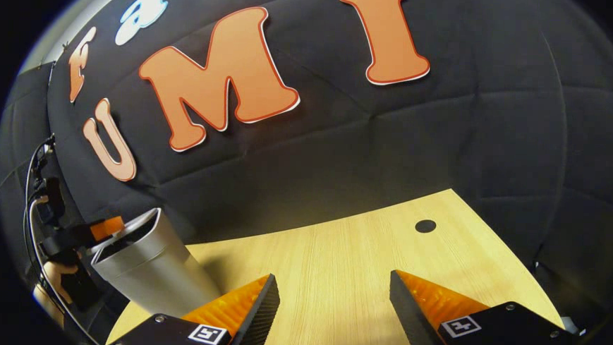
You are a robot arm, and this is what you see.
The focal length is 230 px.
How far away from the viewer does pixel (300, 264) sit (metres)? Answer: The camera is 0.543 metres from pixel (300, 264).
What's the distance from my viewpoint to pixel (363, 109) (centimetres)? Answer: Around 55.7 centimetres.
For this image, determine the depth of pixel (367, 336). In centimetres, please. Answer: Approximately 28.5 centimetres.
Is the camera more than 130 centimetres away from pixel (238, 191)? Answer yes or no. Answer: no
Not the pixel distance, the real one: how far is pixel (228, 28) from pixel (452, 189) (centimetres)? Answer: About 88.1 centimetres.
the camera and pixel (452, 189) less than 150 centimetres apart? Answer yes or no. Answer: yes
